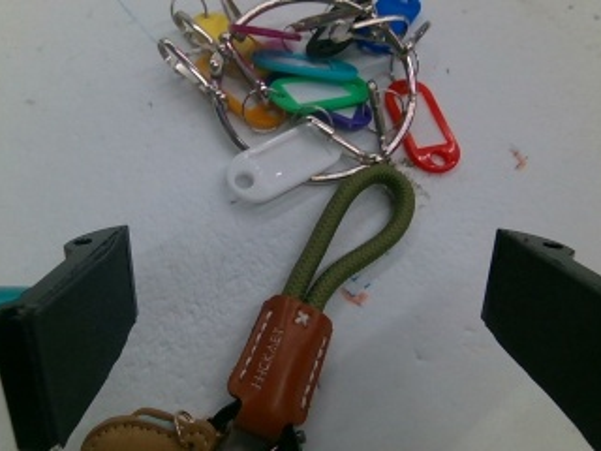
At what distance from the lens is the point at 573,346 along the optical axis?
3.05 inches

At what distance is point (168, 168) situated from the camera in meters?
0.151

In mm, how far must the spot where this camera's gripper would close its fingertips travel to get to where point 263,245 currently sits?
33

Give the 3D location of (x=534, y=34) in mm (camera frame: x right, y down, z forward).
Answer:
(120, -99, 219)

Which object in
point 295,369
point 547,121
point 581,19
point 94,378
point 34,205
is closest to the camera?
point 94,378

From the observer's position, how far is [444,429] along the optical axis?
0.128 m

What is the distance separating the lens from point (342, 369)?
131mm

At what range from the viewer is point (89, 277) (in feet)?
0.236

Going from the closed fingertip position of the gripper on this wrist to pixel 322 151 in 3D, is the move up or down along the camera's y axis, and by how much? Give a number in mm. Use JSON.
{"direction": "up", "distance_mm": 35}

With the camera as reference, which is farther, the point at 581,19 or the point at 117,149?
the point at 581,19

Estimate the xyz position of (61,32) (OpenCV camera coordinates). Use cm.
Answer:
(-10.8, -8.7, 17.3)

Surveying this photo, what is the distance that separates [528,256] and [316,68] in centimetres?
11.7

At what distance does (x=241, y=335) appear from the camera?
0.129m

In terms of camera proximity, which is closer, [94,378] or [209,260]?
[94,378]

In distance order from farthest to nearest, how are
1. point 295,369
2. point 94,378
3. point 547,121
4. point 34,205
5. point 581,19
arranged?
point 581,19 → point 547,121 → point 34,205 → point 295,369 → point 94,378

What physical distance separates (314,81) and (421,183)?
61 mm

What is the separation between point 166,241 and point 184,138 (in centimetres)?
4.5

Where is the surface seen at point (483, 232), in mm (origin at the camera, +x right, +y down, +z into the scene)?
(70, 2, 162)

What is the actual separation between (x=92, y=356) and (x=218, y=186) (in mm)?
87

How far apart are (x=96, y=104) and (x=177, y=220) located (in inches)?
2.52

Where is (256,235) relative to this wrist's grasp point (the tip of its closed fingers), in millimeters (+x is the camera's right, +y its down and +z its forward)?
(-17, -3, 31)

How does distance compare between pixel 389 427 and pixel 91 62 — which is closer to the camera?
pixel 389 427

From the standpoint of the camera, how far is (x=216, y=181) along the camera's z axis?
151mm

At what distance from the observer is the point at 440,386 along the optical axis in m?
0.134

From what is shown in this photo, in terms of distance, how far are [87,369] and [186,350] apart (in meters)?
0.054

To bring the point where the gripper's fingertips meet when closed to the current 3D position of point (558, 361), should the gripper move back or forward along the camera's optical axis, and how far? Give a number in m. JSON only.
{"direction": "back", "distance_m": 0.032}

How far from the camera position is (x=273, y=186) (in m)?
0.146
